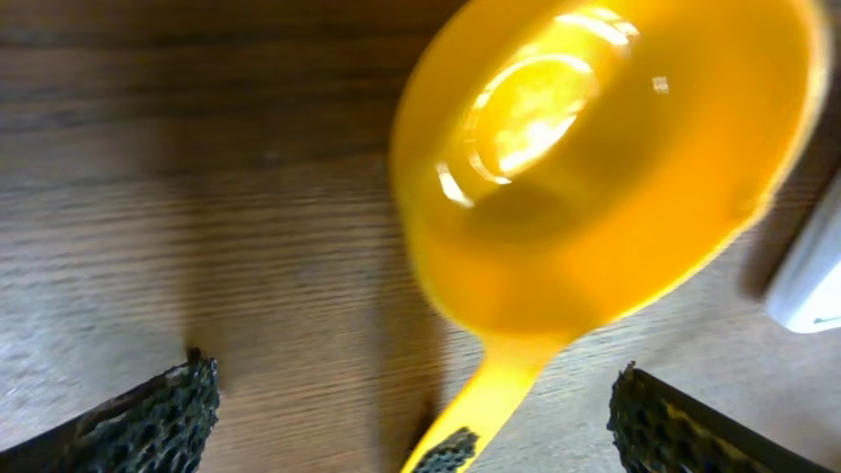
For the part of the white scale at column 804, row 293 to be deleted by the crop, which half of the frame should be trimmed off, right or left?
Right.
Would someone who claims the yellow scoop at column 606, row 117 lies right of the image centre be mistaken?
No.
